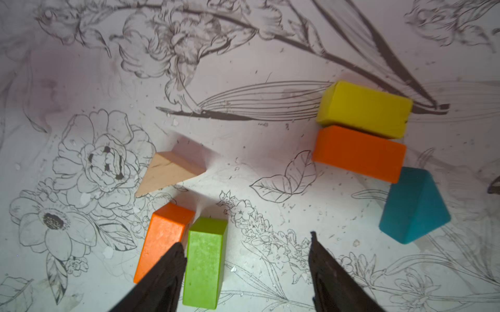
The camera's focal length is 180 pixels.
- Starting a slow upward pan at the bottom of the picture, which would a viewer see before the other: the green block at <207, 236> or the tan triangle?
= the green block
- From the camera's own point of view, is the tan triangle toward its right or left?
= left
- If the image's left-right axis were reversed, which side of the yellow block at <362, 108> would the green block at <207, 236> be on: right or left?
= right
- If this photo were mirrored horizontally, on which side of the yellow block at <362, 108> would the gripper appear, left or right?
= right
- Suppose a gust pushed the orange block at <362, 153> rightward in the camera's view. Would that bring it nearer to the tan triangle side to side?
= no
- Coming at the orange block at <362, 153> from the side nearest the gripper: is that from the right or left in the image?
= left
